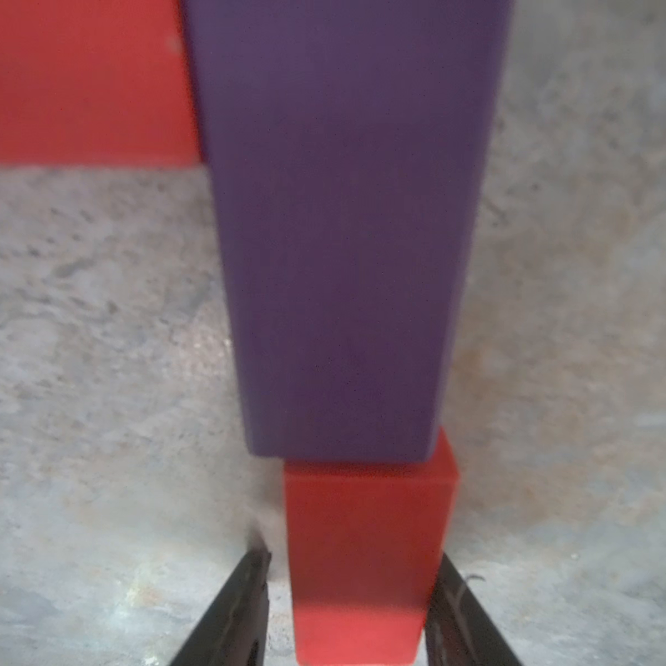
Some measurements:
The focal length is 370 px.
<question>Alignment to the red block at (371,625), two components please: lateral and vertical.</question>
<answer>Right 0.6 cm / down 0.2 cm.</answer>
<question>I want to know how far the red block at (371,625) is from the camera.
(a) 8.4 cm
(b) 16.8 cm
(c) 4.2 cm</question>
<answer>a</answer>
